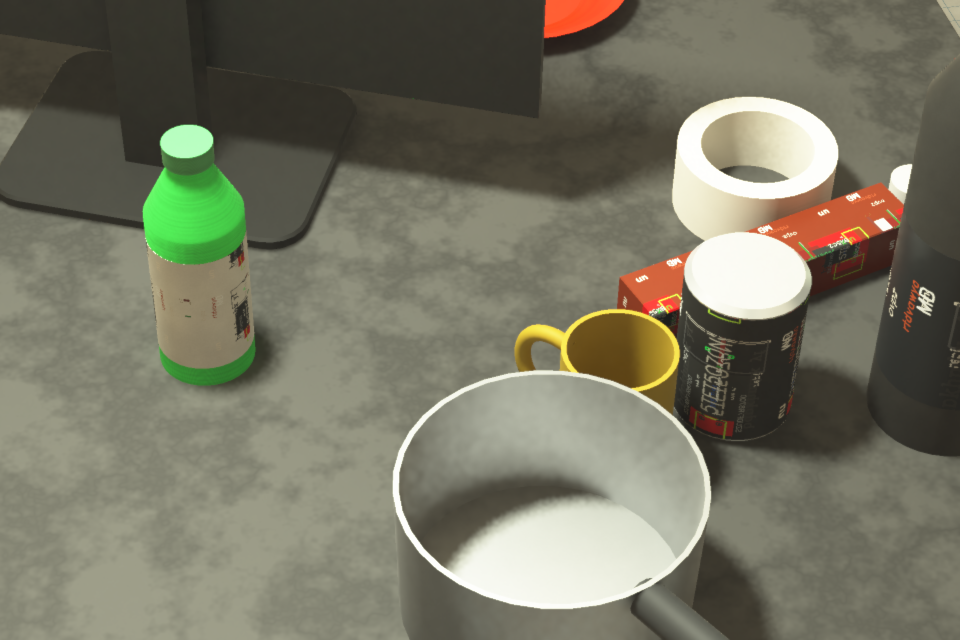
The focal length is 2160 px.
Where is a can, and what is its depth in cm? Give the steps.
Pixel: (740, 335)
Edge pixels: (729, 440), (752, 233)
Apparent size = √((752 - 729)² + (440 - 233)²) = 208 px
Physical size ≈ 12.6 cm
Distance = focal length · physical size / apparent size = 2160 · 12.6 / 208 = 130.8 cm
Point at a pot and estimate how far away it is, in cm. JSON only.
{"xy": [550, 515], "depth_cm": 125.8}
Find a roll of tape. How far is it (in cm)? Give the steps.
Pixel: (750, 144)
Edge pixels: (673, 185), (831, 133)
Apparent size = √((831 - 673)² + (185 - 133)²) = 166 px
Physical size ≈ 11.2 cm
Distance = focal length · physical size / apparent size = 2160 · 11.2 / 166 = 145.7 cm
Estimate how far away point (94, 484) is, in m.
1.275
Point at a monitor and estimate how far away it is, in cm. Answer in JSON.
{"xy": [243, 111], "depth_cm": 151.5}
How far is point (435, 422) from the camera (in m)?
1.197
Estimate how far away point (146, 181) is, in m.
1.459
